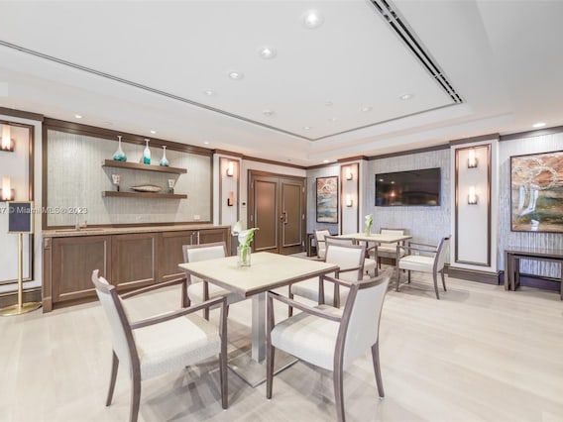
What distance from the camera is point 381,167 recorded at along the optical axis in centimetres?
646

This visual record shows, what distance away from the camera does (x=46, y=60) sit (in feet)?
8.73

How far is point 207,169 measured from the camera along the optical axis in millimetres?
5671

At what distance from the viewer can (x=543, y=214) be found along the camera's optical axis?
445 centimetres

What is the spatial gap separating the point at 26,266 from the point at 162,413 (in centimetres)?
333

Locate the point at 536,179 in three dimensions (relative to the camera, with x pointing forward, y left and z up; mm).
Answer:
(4518, -4277, 523)

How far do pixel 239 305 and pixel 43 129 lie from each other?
373 centimetres

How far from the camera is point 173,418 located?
1697 millimetres

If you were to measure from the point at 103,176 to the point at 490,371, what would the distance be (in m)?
5.40

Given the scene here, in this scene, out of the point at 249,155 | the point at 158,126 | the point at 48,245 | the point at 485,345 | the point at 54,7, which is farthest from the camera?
the point at 249,155

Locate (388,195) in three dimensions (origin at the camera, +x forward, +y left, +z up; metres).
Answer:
(6.26, -2.49, 0.36)

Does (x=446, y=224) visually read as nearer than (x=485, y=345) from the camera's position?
No

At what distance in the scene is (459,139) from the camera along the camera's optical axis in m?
4.98

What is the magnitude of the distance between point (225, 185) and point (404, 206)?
13.3ft

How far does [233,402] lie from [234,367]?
414mm

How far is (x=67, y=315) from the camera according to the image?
327 centimetres

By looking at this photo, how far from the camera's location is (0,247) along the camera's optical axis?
340 cm

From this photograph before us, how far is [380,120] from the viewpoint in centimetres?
462

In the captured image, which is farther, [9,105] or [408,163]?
[408,163]

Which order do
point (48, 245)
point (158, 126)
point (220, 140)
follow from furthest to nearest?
point (220, 140) > point (158, 126) > point (48, 245)

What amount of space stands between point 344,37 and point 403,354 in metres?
2.91

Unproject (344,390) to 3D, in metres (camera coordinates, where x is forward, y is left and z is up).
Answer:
(1.98, -0.47, -1.34)

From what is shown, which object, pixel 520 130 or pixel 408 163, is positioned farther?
pixel 408 163
